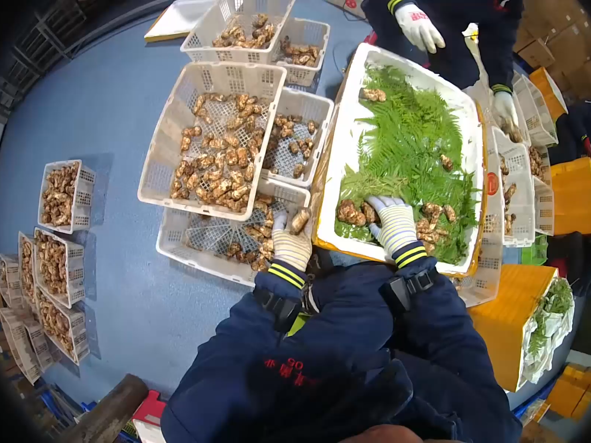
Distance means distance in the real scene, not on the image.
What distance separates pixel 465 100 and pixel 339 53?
0.715 m

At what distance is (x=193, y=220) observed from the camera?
34.41 inches

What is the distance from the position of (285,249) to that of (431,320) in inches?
12.51

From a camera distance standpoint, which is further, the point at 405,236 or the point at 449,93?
the point at 449,93

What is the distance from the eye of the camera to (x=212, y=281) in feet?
2.850

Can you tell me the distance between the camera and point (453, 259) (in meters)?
0.495

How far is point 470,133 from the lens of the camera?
0.525 metres

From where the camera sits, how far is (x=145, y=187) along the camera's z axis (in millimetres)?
563

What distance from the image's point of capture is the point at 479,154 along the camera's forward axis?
1.628ft

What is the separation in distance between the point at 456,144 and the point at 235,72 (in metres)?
0.741

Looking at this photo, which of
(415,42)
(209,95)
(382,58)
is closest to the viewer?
(415,42)

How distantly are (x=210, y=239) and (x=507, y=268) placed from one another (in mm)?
1565

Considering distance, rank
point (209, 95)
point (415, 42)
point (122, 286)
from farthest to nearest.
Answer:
1. point (122, 286)
2. point (209, 95)
3. point (415, 42)

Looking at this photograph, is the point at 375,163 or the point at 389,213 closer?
the point at 389,213

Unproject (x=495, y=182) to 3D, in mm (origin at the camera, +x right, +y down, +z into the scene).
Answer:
(783, -151, 618)

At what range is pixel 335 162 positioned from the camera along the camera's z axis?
1.513 ft

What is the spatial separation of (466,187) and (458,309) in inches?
15.79

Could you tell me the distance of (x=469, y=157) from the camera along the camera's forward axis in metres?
0.525

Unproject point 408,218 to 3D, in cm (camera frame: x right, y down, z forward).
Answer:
(23.8, -0.5, 43.4)

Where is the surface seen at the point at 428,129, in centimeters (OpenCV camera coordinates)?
(37.9, -26.8, 53.1)

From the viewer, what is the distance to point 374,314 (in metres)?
0.404

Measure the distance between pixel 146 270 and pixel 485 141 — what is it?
1416mm
